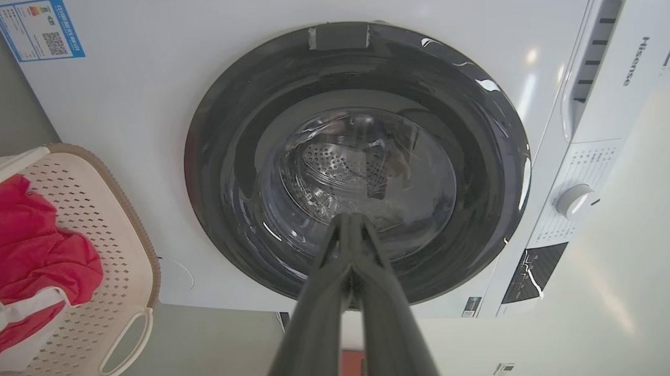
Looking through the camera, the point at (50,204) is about 0.448m away.
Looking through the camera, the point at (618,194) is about 0.554m away.
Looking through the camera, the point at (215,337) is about 0.988m away.
